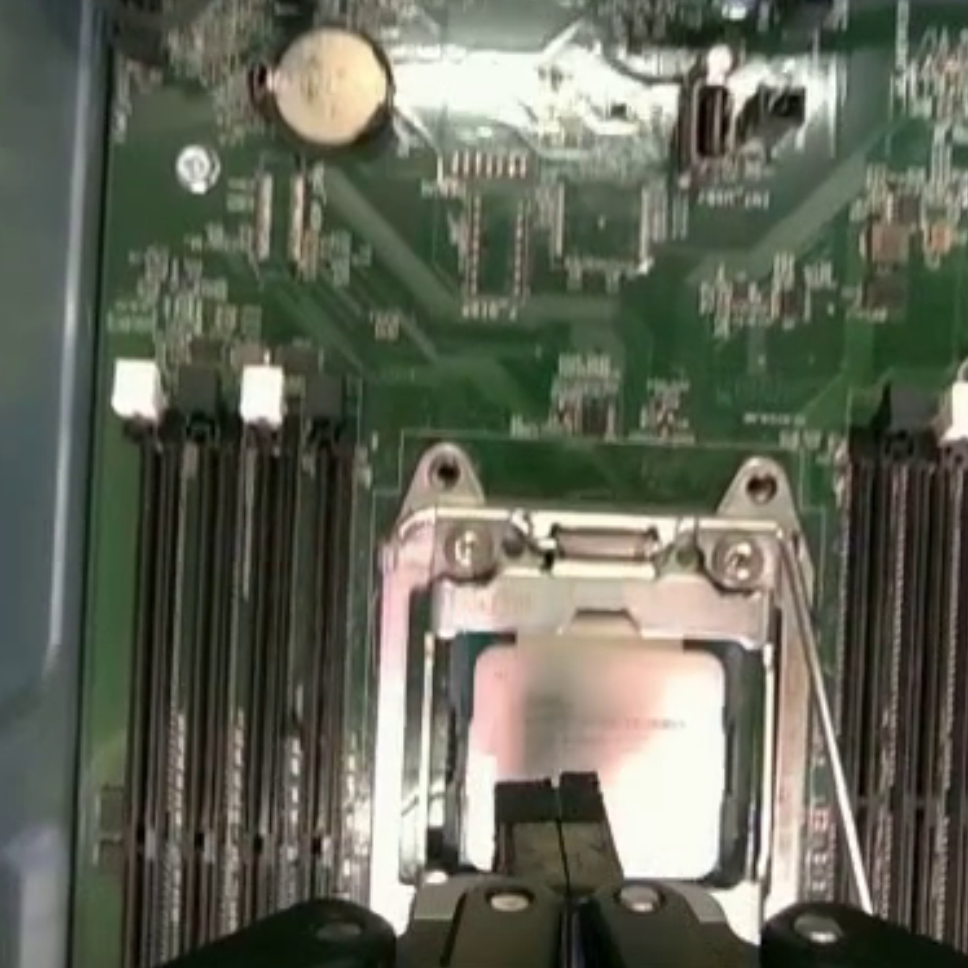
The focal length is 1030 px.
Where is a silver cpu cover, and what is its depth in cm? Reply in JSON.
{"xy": [614, 643], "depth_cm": 17.4}
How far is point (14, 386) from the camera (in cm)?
15.6
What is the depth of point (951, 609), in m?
0.178
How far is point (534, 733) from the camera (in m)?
0.173
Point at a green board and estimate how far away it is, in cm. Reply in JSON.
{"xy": [552, 293], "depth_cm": 18.3}
